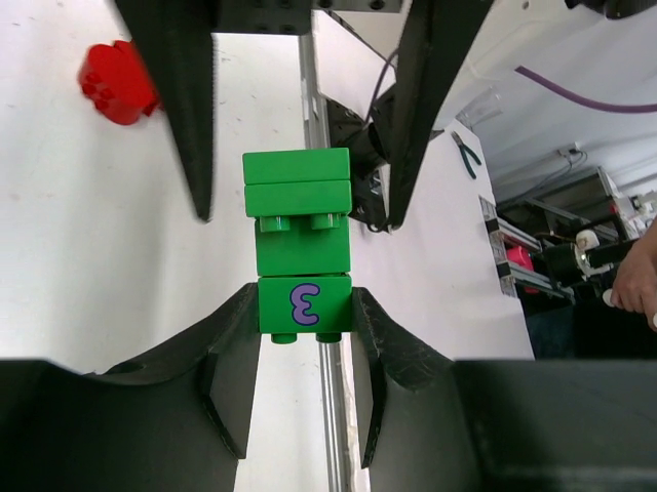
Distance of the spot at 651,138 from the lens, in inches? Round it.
~88 inches
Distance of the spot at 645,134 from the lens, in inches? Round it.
~87 inches
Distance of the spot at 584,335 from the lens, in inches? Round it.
~37 inches
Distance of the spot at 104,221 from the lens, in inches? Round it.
~13 inches
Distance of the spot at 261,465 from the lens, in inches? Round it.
~14 inches
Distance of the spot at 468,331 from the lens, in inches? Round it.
~28 inches
